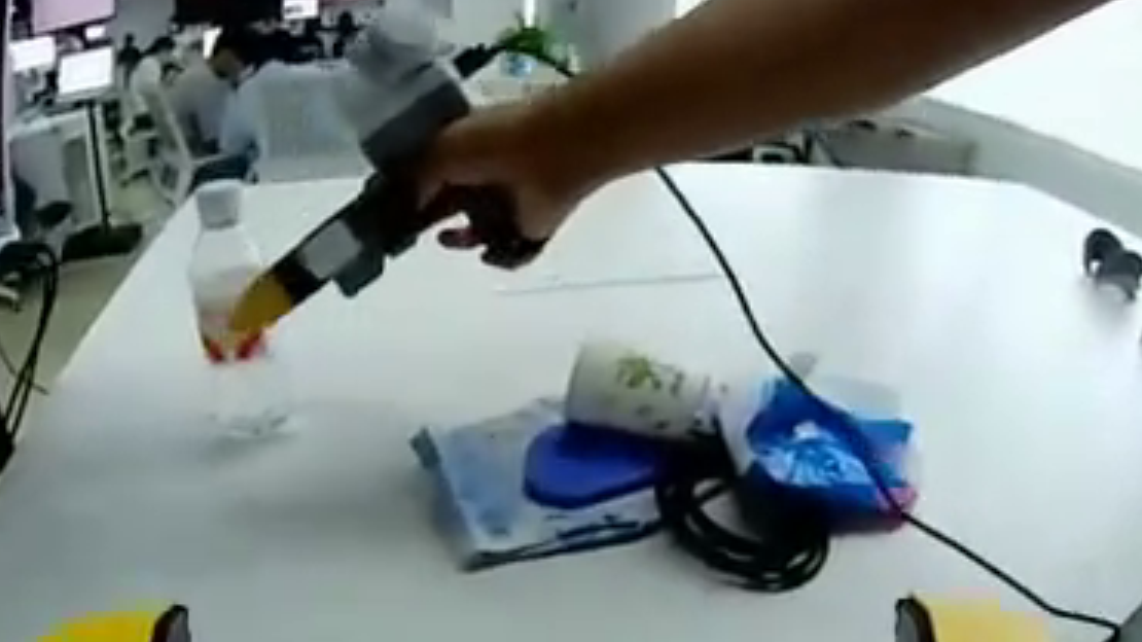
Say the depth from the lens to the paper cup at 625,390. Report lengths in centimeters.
40.0 cm

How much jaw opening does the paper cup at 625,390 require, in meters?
0.051 m

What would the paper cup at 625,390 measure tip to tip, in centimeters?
9.4 cm

